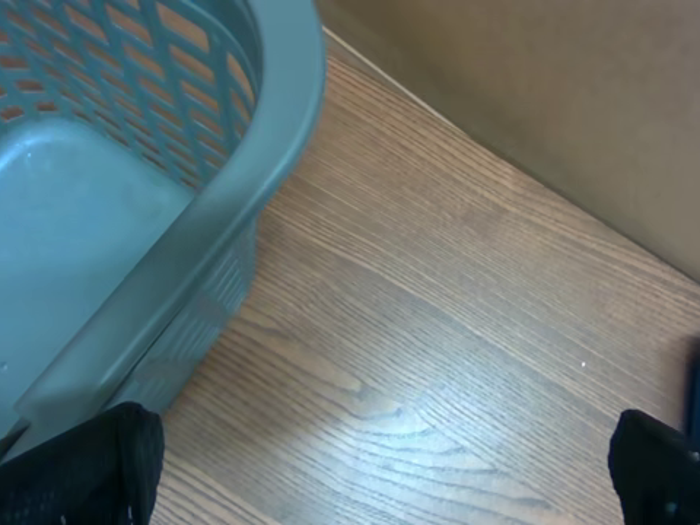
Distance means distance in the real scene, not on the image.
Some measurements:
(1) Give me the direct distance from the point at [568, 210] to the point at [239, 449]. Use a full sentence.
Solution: From the point at [568, 210] to the point at [239, 449] it is 36.8 cm.
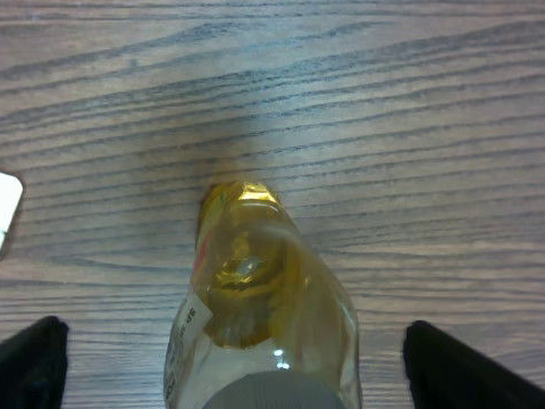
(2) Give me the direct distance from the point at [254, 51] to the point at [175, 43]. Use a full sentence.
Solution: From the point at [254, 51] to the point at [175, 43] it is 4.0 cm.
